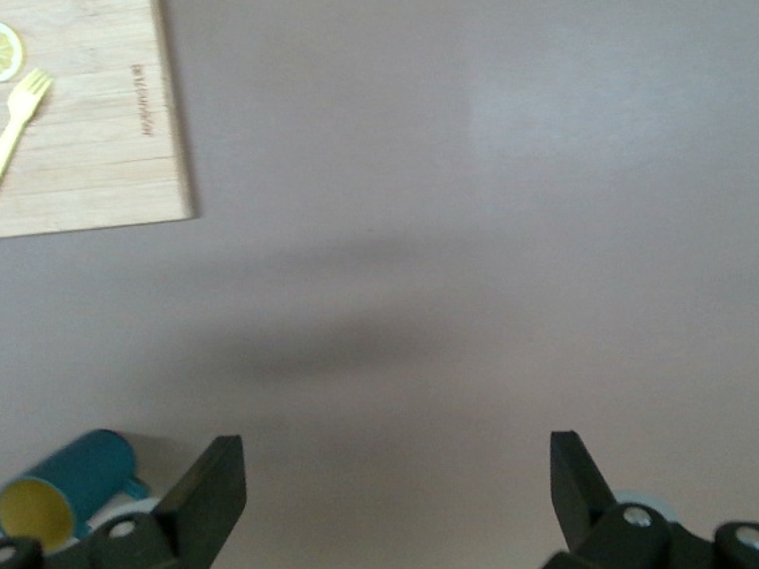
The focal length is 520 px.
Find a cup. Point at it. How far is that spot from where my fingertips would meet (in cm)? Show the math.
Where the fingertips would meet: pixel (399, 437), depth ≈ 16.4 cm
Cup: pixel (49, 502), depth ≈ 50.0 cm
Forward = object depth - fingertip depth = 50.0 - 16.4 = 33.6 cm
Right of the fingertips ≈ -36.2 cm
Down from the fingertips ≈ 18.6 cm
Total distance = √(forward² + right² + down²) = √(33.6² + (-36.2)² + 18.6²) = 52.8 cm
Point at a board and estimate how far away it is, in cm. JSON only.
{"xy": [97, 162], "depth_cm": 52.5}
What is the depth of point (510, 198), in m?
0.515
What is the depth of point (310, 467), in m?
0.575
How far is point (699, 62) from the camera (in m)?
0.483
